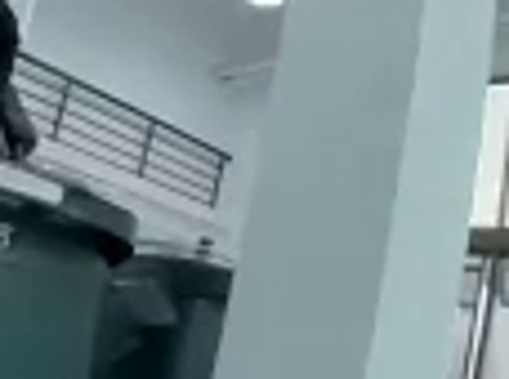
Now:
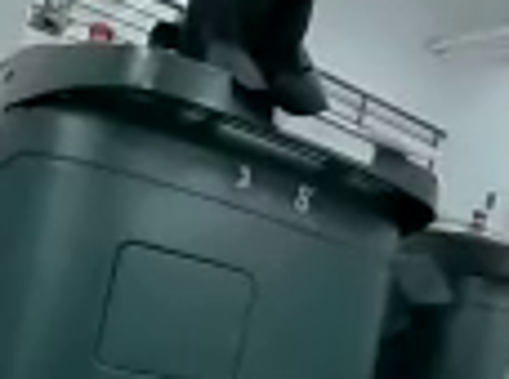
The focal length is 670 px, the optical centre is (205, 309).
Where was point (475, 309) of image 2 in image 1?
[199, 327]
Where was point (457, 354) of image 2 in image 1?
[184, 370]
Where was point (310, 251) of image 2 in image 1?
[14, 283]
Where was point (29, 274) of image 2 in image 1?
out of view
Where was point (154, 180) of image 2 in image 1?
out of view
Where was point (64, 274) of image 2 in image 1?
out of view
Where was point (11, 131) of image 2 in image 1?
out of view
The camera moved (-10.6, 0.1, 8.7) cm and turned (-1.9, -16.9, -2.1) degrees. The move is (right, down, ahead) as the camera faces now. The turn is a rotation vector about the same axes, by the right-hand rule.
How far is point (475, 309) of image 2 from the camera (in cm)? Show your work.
Match in image 1: (199, 327)
Lens distortion: too large to triangulate
Depth by eye ≈ 106.5 cm
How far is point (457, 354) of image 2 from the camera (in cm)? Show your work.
Match in image 1: (184, 370)
Lens distortion: too large to triangulate
Depth by eye ≈ 107.4 cm
